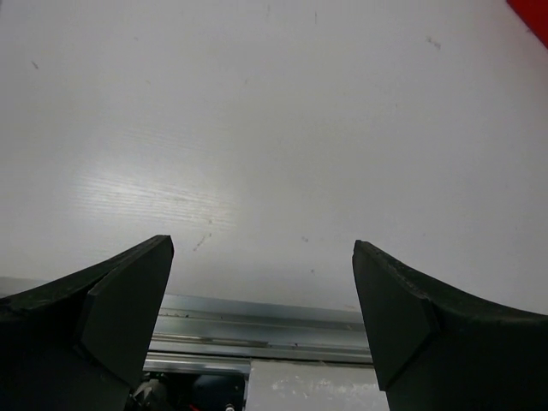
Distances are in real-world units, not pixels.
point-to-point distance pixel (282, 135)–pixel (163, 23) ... 20 centimeters.
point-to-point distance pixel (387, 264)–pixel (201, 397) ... 35 centimeters.
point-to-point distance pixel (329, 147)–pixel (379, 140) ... 7 centimeters.
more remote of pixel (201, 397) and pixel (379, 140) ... Pixel (379, 140).
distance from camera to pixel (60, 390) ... 8 centimeters.
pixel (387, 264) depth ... 11 centimeters.
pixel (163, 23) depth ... 41 centimeters.
